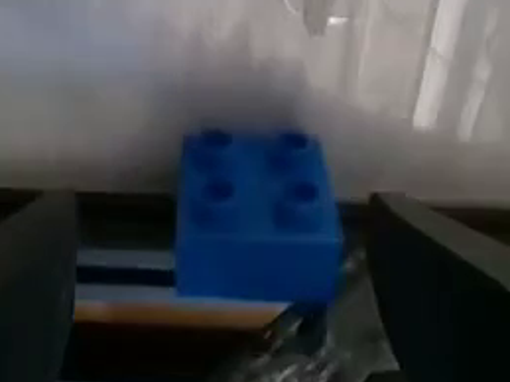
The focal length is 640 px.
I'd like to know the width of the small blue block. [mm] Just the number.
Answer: 32
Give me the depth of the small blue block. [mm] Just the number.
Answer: 126
